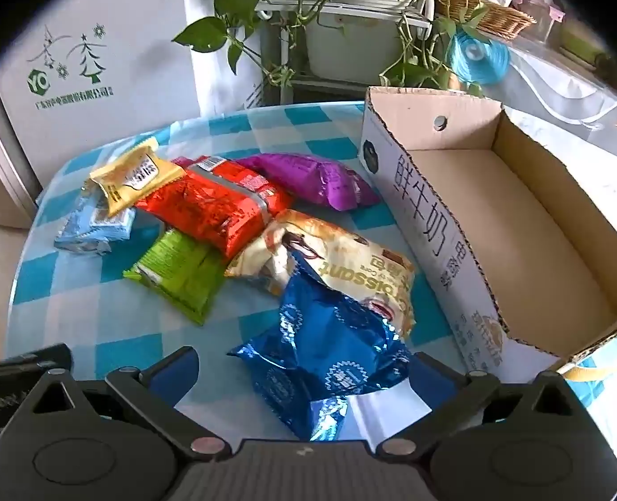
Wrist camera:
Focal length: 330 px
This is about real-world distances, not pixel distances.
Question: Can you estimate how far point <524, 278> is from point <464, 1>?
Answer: Looks like 444 millimeters.

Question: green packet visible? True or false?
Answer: true

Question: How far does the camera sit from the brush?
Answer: I can't see the brush here.

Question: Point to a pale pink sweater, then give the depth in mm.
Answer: I don't see any pale pink sweater in this image.

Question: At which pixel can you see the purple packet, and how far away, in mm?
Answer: <314, 178>, 247 millimeters

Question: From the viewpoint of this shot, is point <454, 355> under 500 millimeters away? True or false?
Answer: true

